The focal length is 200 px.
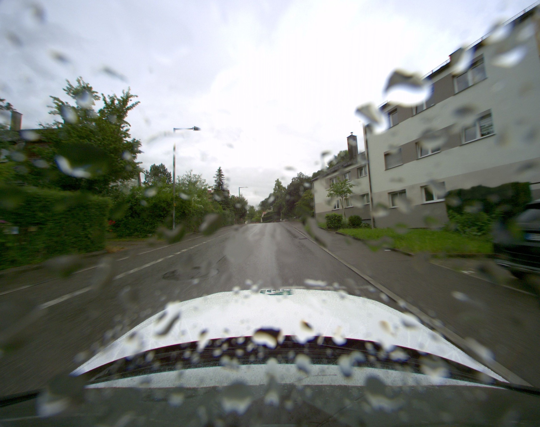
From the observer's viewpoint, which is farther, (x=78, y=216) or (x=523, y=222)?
(x=78, y=216)

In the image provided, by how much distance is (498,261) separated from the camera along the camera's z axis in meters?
3.68

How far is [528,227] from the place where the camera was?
3.31m

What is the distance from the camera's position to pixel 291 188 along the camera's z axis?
130 feet

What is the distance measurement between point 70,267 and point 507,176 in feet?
57.2

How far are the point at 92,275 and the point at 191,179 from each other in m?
20.7

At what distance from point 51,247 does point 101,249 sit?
5.56 feet

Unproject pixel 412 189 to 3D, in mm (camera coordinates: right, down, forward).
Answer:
(8723, -1448, 12678)

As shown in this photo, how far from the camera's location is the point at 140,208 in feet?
44.5

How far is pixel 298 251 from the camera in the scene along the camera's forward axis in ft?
26.6

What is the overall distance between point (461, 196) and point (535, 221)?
700 cm

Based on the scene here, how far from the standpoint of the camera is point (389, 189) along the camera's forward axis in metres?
14.0

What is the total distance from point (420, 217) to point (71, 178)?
22.8m

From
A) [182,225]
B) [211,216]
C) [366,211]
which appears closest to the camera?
[182,225]

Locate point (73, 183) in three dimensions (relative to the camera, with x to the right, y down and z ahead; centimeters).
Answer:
(-1350, -189, 1363)

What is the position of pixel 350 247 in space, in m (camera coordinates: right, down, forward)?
(3.11, 1.40, 8.22)

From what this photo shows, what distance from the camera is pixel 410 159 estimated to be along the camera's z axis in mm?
12801

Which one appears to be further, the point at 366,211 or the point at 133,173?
the point at 366,211

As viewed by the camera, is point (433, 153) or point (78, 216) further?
point (433, 153)

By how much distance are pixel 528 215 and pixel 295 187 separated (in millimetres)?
36508

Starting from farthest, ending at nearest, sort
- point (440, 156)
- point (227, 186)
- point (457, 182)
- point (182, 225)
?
point (227, 186), point (182, 225), point (440, 156), point (457, 182)

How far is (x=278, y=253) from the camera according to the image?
7774mm

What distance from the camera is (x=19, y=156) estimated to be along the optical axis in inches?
455
